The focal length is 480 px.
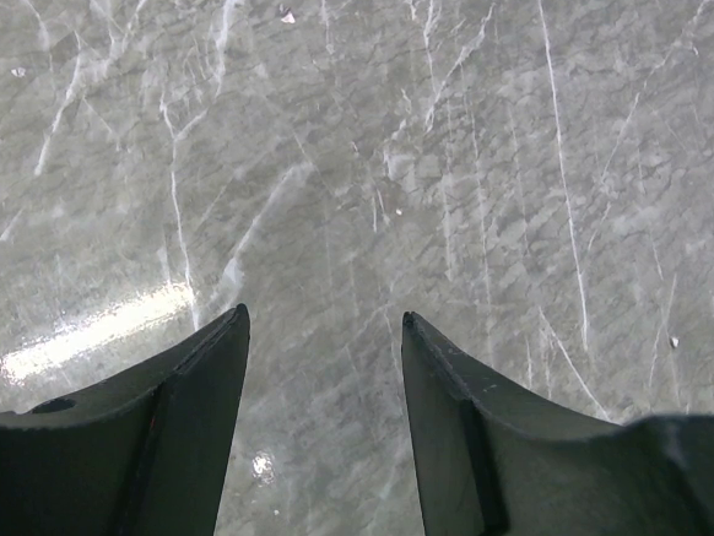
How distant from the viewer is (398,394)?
31.9cm

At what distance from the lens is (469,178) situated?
35.5cm

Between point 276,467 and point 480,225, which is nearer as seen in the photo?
point 276,467

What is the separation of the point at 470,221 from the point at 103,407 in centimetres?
30.8

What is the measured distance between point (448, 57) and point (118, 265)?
0.279 meters

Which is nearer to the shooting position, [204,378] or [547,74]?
[204,378]

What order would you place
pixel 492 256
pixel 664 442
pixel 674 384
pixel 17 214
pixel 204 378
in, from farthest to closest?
pixel 674 384, pixel 492 256, pixel 17 214, pixel 204 378, pixel 664 442

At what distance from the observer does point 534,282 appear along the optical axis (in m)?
0.357

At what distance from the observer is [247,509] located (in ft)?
0.938

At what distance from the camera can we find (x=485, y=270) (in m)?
0.348

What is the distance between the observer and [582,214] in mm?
377

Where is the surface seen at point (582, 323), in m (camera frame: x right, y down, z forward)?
(0.168, 0.041, 0.363)

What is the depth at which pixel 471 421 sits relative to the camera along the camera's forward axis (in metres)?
0.076

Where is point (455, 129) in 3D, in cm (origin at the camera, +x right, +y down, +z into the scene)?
(7.3, -10.3, 35.9)

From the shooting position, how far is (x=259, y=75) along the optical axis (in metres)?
0.326

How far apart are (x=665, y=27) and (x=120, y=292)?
1.627 feet

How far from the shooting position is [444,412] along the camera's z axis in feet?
0.301

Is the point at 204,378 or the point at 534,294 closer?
the point at 204,378

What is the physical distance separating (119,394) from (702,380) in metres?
0.441

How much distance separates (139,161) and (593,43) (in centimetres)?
37.3

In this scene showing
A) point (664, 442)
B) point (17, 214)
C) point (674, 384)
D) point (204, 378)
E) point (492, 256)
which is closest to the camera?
point (664, 442)

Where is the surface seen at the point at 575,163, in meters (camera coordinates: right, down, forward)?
(0.173, -0.083, 0.382)

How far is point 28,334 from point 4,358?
0.018m
